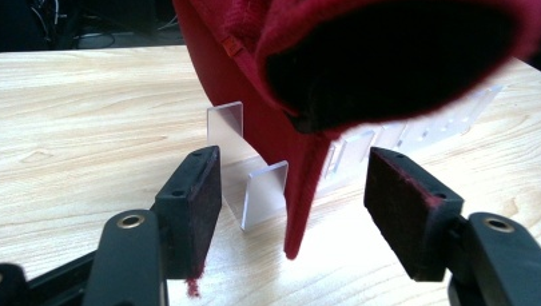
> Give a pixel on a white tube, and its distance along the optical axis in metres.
not found
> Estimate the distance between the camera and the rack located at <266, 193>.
0.192m
